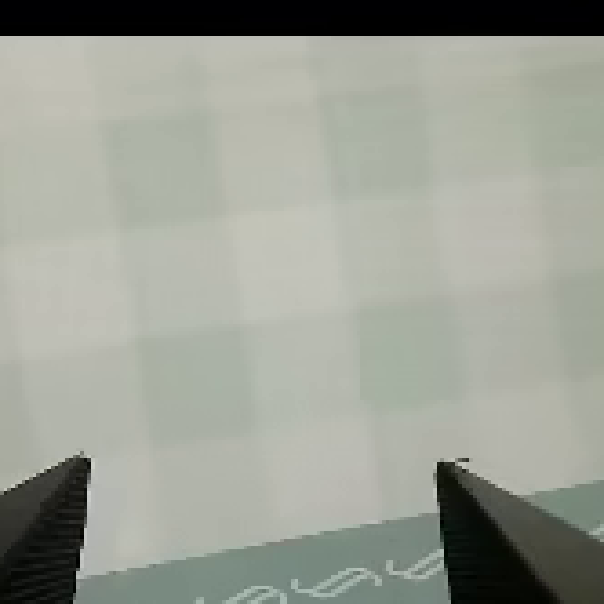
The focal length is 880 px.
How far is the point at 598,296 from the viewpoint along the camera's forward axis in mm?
336

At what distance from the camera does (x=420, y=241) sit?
326 millimetres

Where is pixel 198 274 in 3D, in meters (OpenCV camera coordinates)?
(-0.037, -0.010, 0.312)

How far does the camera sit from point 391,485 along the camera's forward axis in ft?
1.040

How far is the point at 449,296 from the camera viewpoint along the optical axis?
1.072 feet

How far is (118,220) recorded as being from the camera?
0.310 m

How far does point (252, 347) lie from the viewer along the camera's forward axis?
1.028 feet

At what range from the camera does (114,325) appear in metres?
0.306

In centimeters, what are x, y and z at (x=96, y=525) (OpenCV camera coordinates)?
(-7.2, 7.8, 29.9)

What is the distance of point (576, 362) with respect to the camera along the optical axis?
13.11 inches

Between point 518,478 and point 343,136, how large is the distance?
5.60 inches

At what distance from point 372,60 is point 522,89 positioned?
0.190 ft

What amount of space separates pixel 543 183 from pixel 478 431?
9.6 cm

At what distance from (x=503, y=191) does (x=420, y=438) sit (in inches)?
3.85

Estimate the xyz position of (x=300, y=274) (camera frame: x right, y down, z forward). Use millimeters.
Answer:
(-1, -10, 318)

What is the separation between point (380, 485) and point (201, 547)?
68 millimetres

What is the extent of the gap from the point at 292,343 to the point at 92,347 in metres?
0.071

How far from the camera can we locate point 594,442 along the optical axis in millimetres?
332
